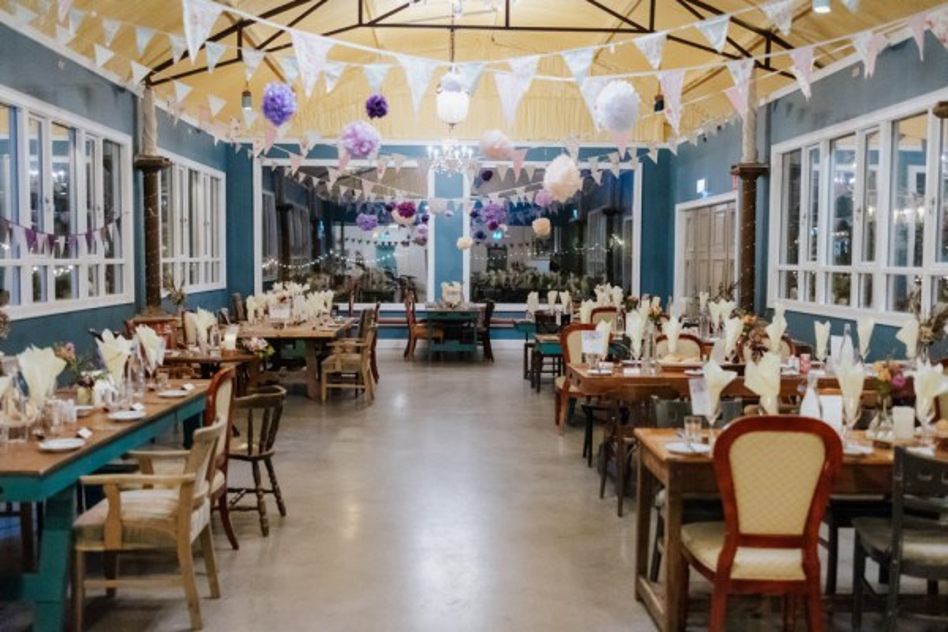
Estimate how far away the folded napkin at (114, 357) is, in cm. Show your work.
Edge pixels: (114, 333), (114, 384)
True size ≈ 27.2 cm
Apparent size = 384 - 333 = 51 px
Focal length ≈ 910 px
Depth = focal length · true size / apparent size = 910 · 27.2 / 51 = 485.3 cm
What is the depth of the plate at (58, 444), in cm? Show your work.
Edge pixels: (37, 446), (84, 443)
True size ≈ 19.0 cm
Apparent size = √((84 - 37)² + (446 - 443)²) = 47 px
Depth = focal length · true size / apparent size = 910 · 19.0 / 47 = 367.9 cm
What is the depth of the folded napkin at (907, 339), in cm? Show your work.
Edge pixels: (912, 317), (909, 359)
True size ≈ 27.0 cm
Apparent size = √((912 - 909)² + (359 - 317)²) = 42 px
Depth = focal length · true size / apparent size = 910 · 27.0 / 42 = 585.0 cm
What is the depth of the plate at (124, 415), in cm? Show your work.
Edge pixels: (107, 416), (145, 414)
True size ≈ 18.4 cm
Apparent size = √((145 - 107)² + (416 - 414)²) = 38 px
Depth = focal length · true size / apparent size = 910 · 18.4 / 38 = 440.6 cm
